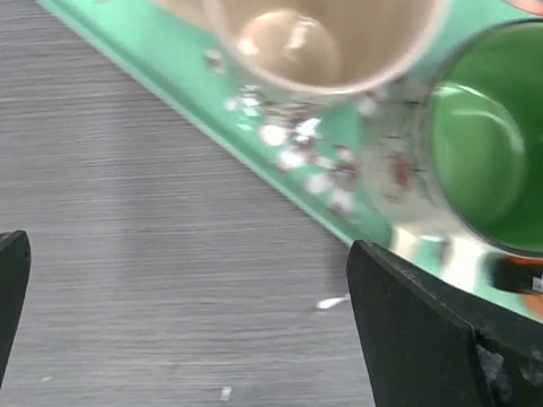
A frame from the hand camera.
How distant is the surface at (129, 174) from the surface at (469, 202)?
Approximately 0.206 meters.
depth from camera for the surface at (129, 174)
Approximately 0.348 meters.
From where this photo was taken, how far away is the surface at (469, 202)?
Approximately 0.356 meters.
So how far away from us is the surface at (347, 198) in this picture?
Approximately 0.358 meters.
